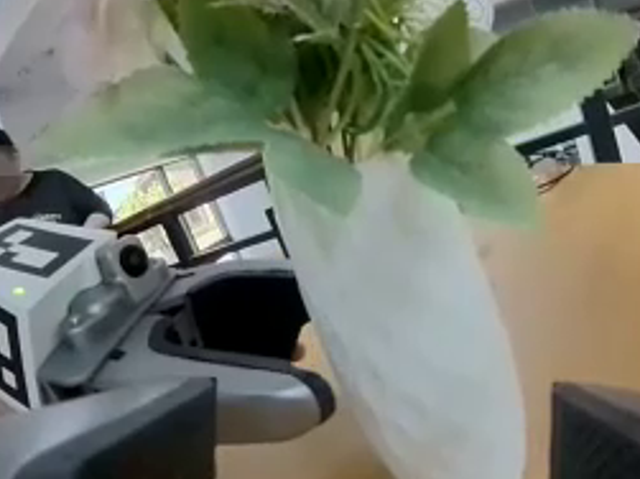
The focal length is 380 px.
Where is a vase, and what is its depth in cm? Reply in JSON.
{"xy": [391, 278], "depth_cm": 13.1}
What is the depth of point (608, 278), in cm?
29.6
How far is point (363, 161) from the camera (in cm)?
12.5
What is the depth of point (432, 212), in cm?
13.4
